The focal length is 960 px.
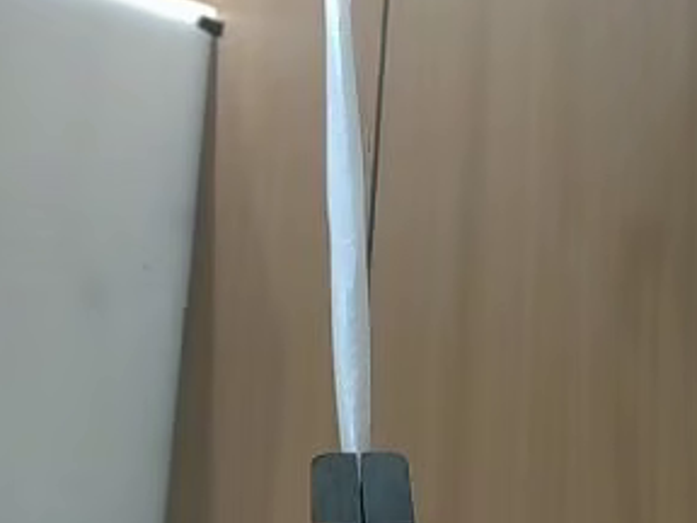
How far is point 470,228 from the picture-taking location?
2.009 feet

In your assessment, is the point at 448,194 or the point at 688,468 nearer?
the point at 688,468

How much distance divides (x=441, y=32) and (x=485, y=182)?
12.6cm

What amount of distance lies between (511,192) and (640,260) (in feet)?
0.369

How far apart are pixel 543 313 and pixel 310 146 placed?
31.2 centimetres

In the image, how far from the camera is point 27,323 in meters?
0.862

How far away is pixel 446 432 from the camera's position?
60.9cm

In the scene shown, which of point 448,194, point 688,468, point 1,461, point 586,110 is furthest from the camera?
point 1,461

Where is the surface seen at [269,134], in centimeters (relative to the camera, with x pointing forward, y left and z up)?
(86.4, 7.2, 11.5)

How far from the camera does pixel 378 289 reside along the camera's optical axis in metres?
0.697

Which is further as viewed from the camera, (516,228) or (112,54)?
(112,54)

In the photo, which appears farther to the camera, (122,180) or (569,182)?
(122,180)

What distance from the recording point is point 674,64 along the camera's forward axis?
488 millimetres

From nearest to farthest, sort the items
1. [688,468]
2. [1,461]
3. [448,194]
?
1. [688,468]
2. [448,194]
3. [1,461]

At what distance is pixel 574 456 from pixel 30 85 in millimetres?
608

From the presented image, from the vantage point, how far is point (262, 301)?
0.839 meters

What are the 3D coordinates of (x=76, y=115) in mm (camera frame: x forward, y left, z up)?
(894, 259, 139)

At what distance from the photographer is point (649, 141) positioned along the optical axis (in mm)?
496

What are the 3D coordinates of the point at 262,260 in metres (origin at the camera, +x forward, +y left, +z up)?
(0.848, 0.077, 0.001)

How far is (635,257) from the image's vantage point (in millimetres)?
495

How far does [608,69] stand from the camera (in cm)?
52.7

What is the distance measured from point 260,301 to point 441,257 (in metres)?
0.248

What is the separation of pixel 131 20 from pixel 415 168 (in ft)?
1.316
